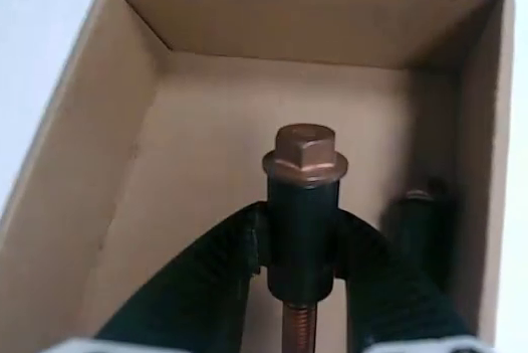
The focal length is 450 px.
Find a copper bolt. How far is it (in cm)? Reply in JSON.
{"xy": [305, 159], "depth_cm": 11.4}
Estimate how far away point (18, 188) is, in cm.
15.5
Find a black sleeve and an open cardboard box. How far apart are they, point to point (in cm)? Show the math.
Black sleeve: at (299, 240), depth ≈ 12.1 cm
Open cardboard box: at (137, 165), depth ≈ 20.9 cm
Gap across the image ≈ 8.0 cm
Depth gap = 20.9 - 12.1 = 8.8 cm
Straight-line distance = √(gap across the image² + depth gap²) = √(8.0² + 8.8²) = 11.9 cm
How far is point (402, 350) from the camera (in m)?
0.079
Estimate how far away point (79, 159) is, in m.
0.178
